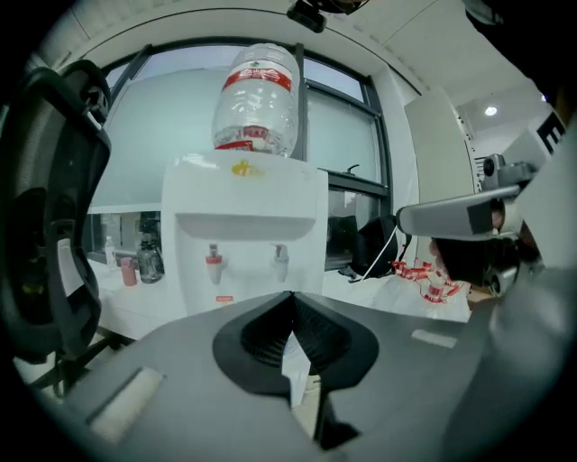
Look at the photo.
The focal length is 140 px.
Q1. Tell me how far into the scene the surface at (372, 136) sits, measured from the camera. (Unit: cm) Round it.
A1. 105

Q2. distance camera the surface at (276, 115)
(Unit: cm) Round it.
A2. 26

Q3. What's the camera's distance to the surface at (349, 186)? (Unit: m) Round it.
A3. 0.93

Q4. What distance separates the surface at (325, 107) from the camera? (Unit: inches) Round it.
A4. 34

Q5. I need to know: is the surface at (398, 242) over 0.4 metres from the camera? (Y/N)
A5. Y.

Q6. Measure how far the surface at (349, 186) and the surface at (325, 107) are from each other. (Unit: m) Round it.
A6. 0.69

